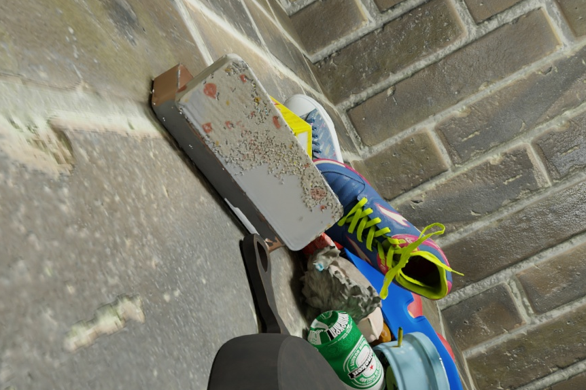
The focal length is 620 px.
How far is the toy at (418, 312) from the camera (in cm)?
109.4
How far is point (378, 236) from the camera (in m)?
0.707
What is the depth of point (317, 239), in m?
0.770
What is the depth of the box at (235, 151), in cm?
62.7
